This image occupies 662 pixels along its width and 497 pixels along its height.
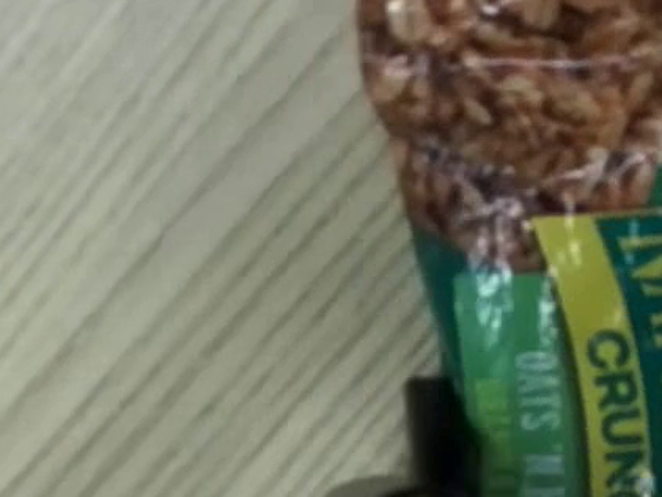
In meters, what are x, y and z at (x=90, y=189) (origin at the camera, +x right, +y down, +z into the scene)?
(-0.036, -0.009, 0.176)

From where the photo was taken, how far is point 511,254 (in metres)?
0.14

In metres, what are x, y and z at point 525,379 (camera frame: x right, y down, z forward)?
(0.024, 0.016, 0.143)

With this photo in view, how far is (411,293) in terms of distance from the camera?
0.17m

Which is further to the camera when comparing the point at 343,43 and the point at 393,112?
the point at 343,43

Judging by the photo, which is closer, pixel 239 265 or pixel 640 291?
pixel 640 291

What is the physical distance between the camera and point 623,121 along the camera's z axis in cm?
13.9

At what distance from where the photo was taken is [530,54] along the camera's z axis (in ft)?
0.46

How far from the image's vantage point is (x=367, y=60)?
0.15m

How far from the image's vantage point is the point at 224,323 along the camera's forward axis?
0.18 metres

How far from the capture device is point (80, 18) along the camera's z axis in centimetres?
17.4

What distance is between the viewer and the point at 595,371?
142mm

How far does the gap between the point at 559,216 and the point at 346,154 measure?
4.3 cm

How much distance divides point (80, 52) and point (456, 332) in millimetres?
71

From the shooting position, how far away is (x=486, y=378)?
0.473ft

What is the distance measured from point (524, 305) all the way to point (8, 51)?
0.09m

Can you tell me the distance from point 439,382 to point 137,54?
0.07 metres

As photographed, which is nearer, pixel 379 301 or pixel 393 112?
pixel 393 112

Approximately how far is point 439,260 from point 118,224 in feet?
0.18

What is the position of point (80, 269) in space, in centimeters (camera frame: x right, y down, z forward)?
(-3.8, 0.3, 17.7)
